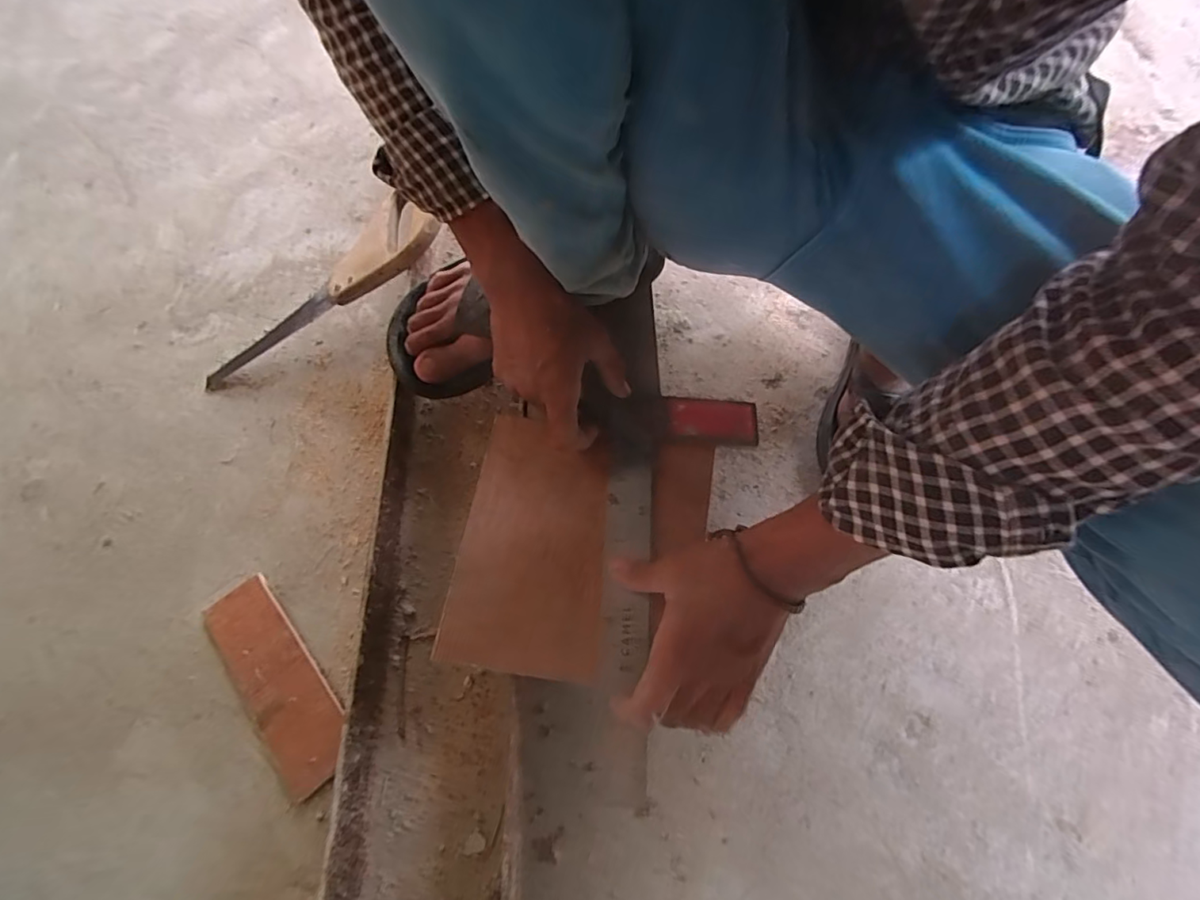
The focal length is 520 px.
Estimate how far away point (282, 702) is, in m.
0.45
